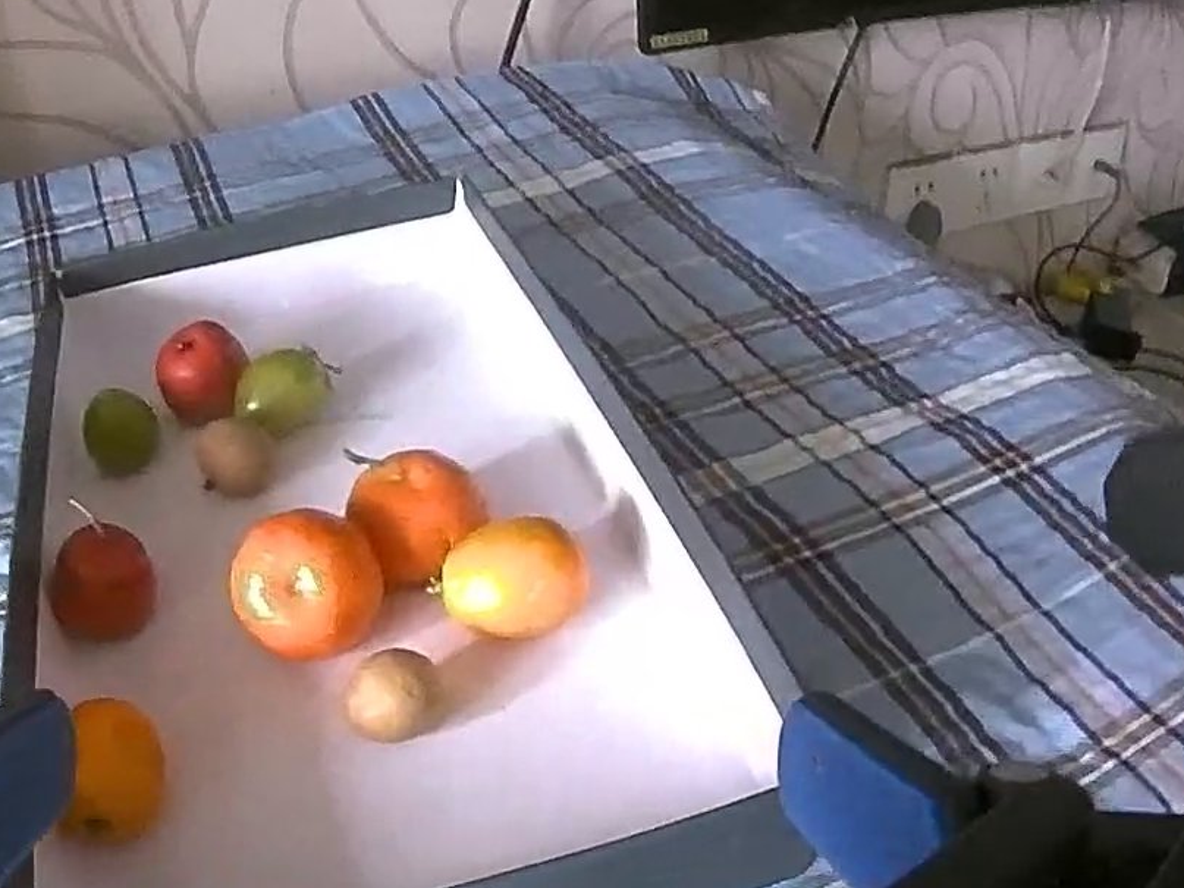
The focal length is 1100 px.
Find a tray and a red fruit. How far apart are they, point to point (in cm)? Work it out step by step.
Tray: pixel (590, 794), depth ≈ 25.1 cm
Red fruit: pixel (198, 370), depth ≈ 37.3 cm
Difference in the image plane ≈ 16.1 cm
Depth difference = 37.3 - 25.1 = 12.2 cm
Distance = √(difference in the image plane² + depth difference²) = √(16.1² + 12.2²) = 20.2 cm
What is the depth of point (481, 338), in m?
0.408
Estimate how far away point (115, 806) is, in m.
0.243
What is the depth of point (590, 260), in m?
0.452
